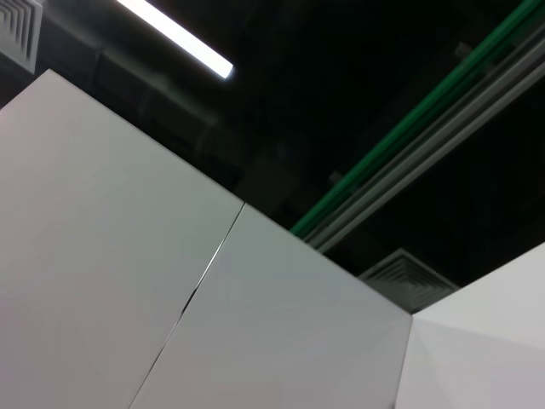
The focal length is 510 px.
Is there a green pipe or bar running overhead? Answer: Yes, a green one runs diagonally overhead.
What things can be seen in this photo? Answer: White panels, a strip light, green and grey pipes or bars, square vents, a dark ceiling
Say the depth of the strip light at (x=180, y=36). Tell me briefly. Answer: Looking through the camera, the strip light at (x=180, y=36) is about 2.65 meters away.
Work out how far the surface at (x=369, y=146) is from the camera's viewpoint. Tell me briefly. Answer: In this image, the depth of the surface at (x=369, y=146) is roughly 2.74 meters.
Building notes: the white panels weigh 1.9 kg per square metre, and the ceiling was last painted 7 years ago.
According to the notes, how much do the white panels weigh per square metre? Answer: 1.9 kg
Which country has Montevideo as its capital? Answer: Uruguay
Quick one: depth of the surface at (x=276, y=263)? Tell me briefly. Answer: The surface at (x=276, y=263) lies at roughly 0.93 meters from the camera.
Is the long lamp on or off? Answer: Switched on
